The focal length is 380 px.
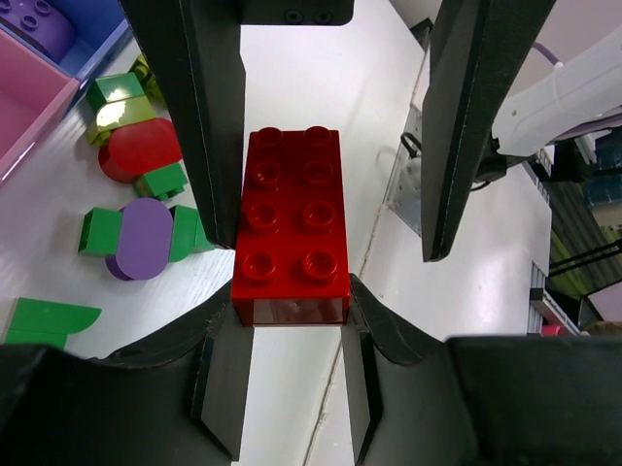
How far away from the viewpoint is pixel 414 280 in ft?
1.81

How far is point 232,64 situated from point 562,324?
102.1 centimetres

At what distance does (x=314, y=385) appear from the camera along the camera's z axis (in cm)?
41.0

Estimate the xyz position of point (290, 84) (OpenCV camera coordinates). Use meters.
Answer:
(-0.029, -0.176, 0.451)

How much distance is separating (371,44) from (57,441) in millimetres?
631

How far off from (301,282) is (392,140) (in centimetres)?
51.1

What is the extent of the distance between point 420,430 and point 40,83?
29.5cm

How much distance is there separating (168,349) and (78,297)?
24.9 cm

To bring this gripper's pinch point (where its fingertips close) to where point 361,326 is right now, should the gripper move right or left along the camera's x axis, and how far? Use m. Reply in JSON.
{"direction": "right", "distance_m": 0.018}

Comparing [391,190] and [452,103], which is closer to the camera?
[452,103]

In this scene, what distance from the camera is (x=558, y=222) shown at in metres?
3.49

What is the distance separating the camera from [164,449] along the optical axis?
0.07 m

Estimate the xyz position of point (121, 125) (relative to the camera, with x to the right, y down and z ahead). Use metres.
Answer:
(-0.146, -0.082, 0.286)

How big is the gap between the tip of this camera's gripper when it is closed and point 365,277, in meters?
0.35

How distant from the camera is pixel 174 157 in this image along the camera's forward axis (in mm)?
311

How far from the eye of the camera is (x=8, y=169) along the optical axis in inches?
8.09

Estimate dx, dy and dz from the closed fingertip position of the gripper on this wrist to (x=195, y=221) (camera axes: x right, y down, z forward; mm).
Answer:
(-92, -28, 168)

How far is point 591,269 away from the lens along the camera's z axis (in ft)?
12.75

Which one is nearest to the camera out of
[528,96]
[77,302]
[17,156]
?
[17,156]

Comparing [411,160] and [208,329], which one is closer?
[208,329]

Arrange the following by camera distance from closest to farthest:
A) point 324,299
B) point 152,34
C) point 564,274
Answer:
1. point 152,34
2. point 324,299
3. point 564,274

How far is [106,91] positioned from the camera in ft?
0.93

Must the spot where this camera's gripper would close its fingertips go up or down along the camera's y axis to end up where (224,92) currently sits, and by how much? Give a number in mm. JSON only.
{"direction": "up", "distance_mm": 56}

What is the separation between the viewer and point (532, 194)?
3.109 feet

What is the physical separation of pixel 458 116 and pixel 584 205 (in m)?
5.00

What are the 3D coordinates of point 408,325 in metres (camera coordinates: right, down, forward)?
(0.022, 0.022, 0.091)
